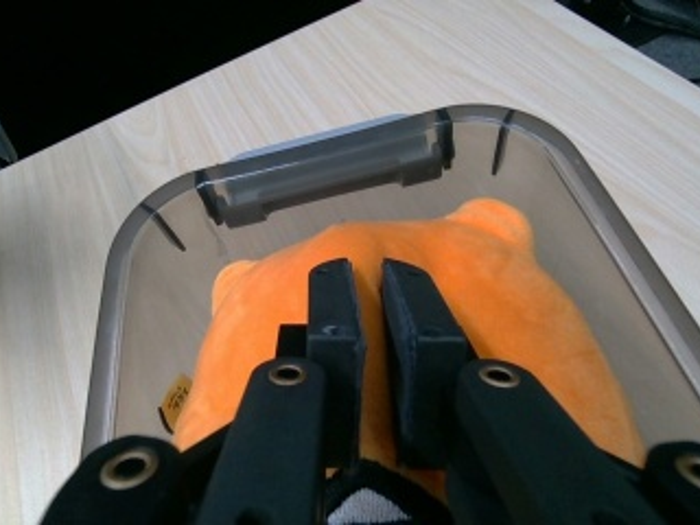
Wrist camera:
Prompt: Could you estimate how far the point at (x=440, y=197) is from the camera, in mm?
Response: Around 204 mm.

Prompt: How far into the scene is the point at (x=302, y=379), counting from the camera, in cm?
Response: Around 6.9 cm.

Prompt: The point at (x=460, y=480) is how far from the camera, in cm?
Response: Around 7.3 cm.

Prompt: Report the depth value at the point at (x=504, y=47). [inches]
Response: Around 15.4 in.

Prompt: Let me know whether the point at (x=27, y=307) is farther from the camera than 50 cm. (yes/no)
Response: No.

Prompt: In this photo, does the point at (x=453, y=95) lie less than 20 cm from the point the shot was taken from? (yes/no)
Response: No.

